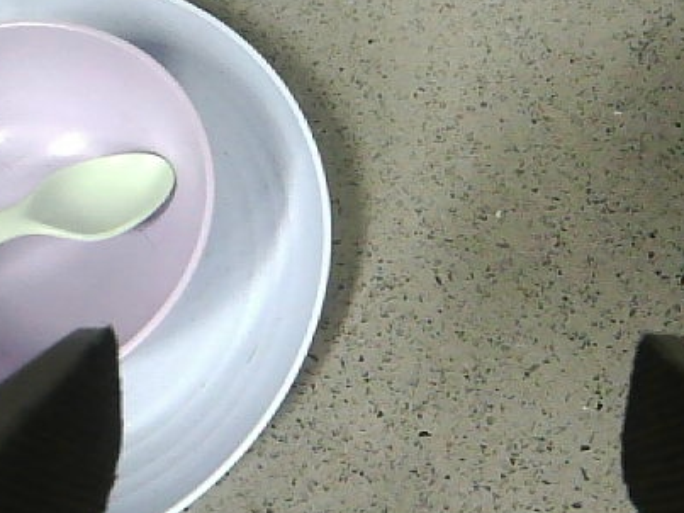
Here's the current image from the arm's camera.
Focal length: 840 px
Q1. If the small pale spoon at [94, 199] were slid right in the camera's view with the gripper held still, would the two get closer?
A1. Yes.

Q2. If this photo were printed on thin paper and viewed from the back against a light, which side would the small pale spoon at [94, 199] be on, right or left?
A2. Right.

